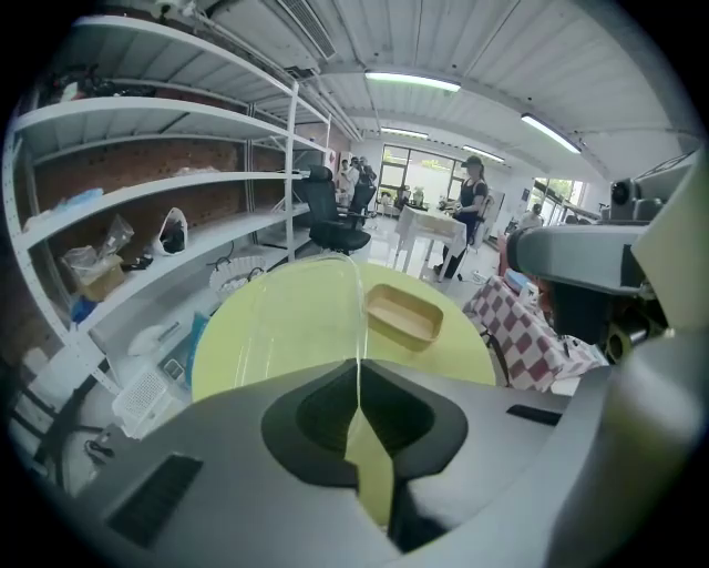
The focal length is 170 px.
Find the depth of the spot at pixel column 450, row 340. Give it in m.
0.33 m
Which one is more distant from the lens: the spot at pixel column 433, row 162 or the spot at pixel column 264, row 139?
The spot at pixel column 433, row 162
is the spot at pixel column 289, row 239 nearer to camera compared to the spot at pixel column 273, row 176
No
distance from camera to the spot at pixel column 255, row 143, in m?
1.50 m
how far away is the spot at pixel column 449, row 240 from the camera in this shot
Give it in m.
1.78 m
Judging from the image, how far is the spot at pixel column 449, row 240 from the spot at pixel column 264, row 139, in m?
2.39 m
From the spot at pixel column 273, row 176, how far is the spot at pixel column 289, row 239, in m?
0.75 m
